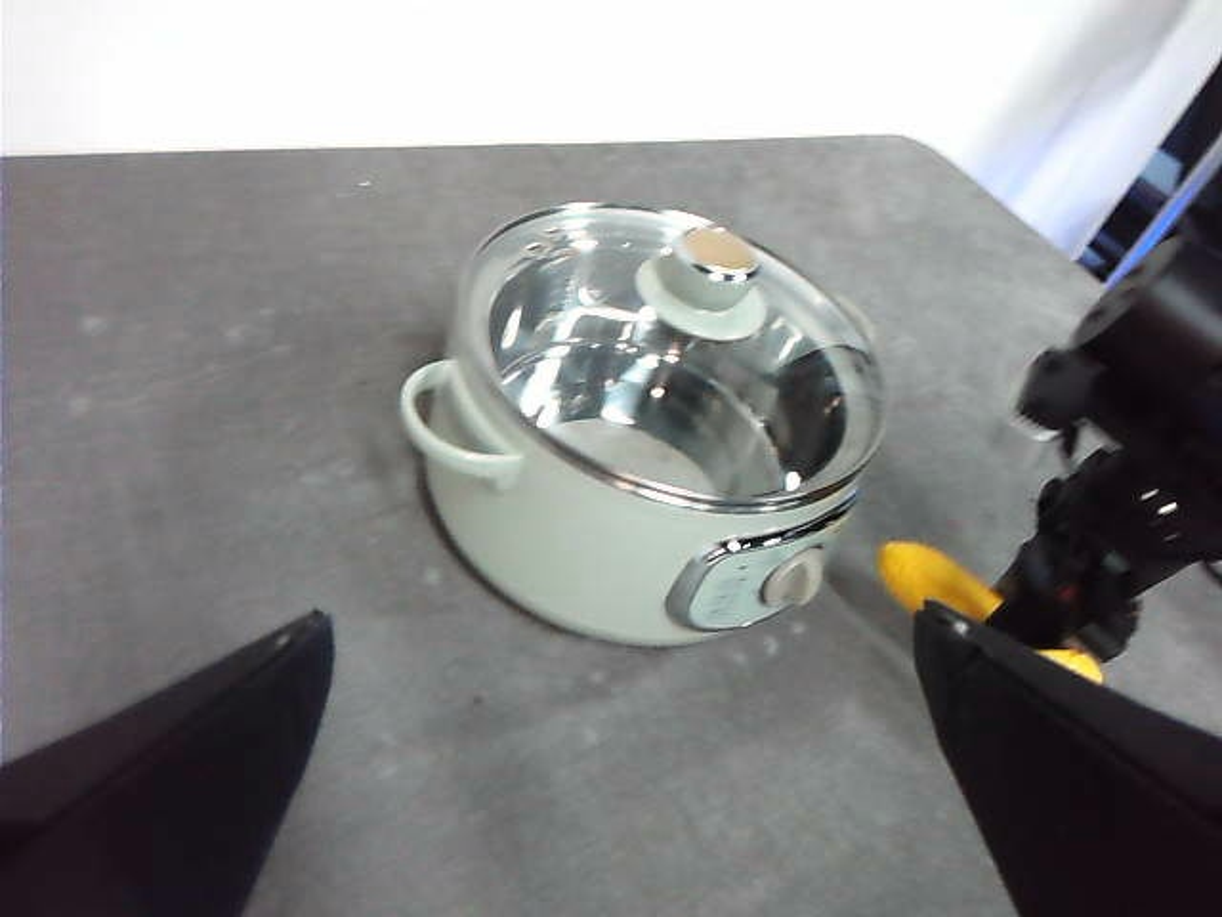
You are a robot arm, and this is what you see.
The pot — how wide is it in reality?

~21.7 centimetres.

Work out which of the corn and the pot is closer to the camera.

The pot.

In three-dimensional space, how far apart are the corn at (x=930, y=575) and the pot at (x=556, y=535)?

~22.5 centimetres.

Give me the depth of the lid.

~55.9 centimetres.

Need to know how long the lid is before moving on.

~23.1 centimetres.

